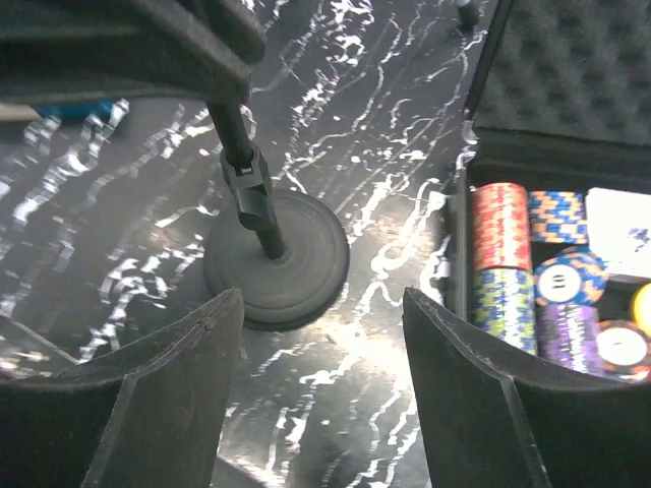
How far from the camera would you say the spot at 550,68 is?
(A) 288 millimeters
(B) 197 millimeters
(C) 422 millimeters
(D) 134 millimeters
(A) 288 millimeters
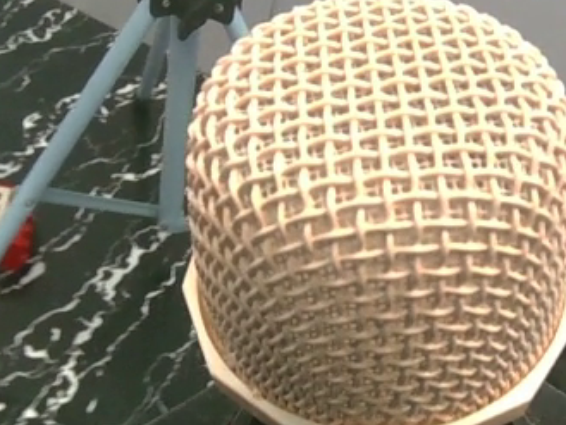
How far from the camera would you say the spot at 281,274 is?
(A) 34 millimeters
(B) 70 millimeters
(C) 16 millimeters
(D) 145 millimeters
(B) 70 millimeters
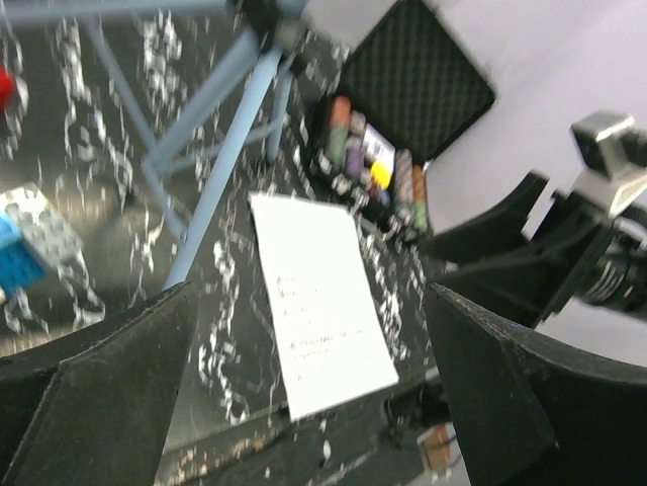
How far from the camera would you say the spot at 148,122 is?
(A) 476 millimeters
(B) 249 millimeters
(A) 476 millimeters
